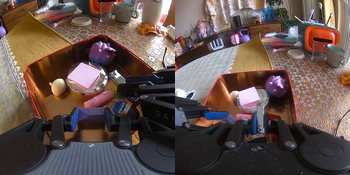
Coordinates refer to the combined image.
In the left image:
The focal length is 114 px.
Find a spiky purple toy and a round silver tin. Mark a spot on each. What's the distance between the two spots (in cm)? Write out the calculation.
Spiky purple toy: at (102, 52), depth ≈ 20.7 cm
Round silver tin: at (103, 80), depth ≈ 19.5 cm
Offset in the image plane ≈ 5.1 cm
Depth offset = 20.7 − 19.5 = 1.2 cm
Total distance = √(offset in the image plane² + depth offset²) = √(5.1² + 1.2²) = 5.2 cm
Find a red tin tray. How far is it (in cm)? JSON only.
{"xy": [31, 94], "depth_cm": 15.3}
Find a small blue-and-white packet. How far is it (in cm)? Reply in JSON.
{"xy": [120, 106], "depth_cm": 17.2}
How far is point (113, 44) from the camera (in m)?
0.222
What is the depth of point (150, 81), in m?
0.122
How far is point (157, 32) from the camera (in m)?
0.362
